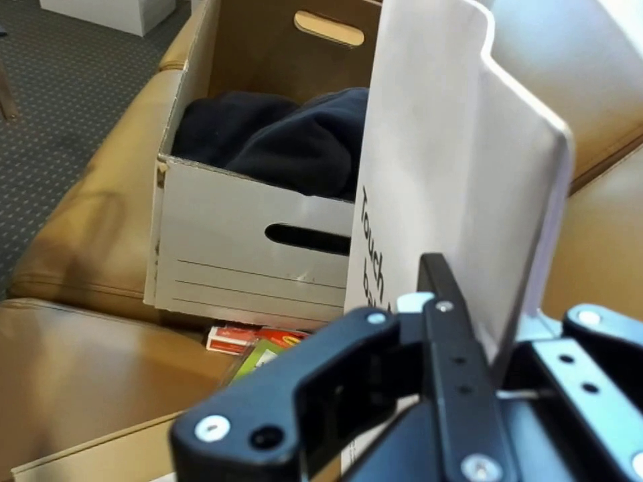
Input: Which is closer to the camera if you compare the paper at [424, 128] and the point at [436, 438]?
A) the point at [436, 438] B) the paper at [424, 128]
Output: A
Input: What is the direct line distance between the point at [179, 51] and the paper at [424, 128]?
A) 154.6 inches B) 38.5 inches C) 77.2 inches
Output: B
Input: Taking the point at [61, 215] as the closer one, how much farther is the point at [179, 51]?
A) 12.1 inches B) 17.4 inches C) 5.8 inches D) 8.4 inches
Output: A
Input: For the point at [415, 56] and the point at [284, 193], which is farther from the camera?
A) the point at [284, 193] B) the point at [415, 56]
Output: A
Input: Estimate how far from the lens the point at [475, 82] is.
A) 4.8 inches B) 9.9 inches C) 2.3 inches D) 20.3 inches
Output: A
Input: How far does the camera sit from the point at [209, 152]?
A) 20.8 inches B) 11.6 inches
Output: A
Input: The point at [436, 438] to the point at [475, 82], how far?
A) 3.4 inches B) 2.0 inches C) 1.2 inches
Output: A
